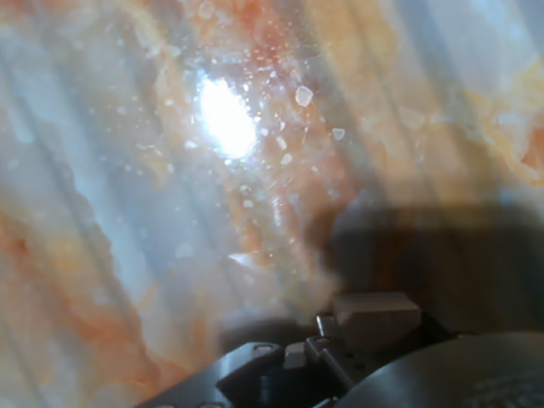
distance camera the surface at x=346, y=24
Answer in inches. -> ~8.6 in
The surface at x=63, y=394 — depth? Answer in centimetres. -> ~22.7 cm
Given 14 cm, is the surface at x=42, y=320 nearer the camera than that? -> nope
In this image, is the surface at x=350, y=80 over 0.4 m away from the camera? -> nope
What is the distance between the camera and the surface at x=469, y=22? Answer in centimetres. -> ~21.9 cm
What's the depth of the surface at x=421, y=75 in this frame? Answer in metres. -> ~0.220 m
